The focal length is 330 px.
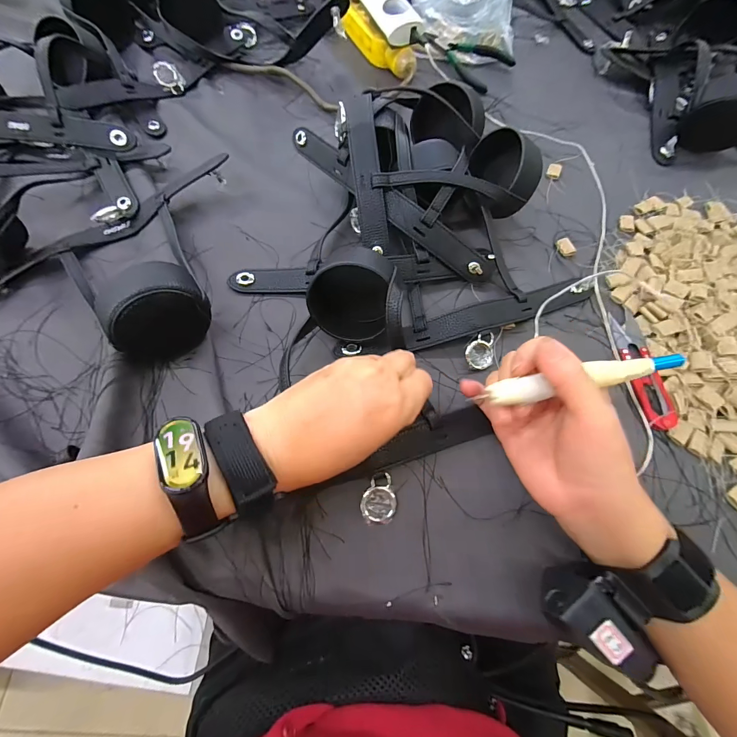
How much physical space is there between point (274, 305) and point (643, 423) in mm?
353

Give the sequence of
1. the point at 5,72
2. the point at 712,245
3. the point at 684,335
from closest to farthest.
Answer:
1. the point at 684,335
2. the point at 712,245
3. the point at 5,72

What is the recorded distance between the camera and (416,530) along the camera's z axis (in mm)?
256

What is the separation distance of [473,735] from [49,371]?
1.468ft

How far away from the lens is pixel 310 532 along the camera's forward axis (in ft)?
0.83

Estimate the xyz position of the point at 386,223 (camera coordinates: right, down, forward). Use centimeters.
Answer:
(1.8, -14.0, 32.3)

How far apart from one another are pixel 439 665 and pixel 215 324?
0.36 m

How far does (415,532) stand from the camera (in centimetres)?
25.6

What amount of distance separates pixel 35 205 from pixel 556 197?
1.915 ft

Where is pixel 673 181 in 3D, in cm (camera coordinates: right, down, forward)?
(36.9, -22.7, 40.4)

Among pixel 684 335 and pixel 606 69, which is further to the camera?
pixel 606 69

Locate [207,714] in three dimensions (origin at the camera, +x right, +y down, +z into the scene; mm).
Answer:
(-135, 289, 279)

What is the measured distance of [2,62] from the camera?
41.8 cm

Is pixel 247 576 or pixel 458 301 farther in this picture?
pixel 458 301

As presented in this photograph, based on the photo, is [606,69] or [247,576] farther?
[606,69]

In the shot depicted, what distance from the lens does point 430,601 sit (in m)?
0.24

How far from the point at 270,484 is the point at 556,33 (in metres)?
0.75

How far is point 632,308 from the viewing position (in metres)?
0.33

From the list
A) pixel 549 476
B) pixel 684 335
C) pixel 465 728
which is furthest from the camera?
pixel 684 335

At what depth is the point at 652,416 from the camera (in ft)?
0.94

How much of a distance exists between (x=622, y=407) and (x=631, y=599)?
0.522ft

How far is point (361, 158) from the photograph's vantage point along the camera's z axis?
0.32 metres

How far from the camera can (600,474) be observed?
196mm
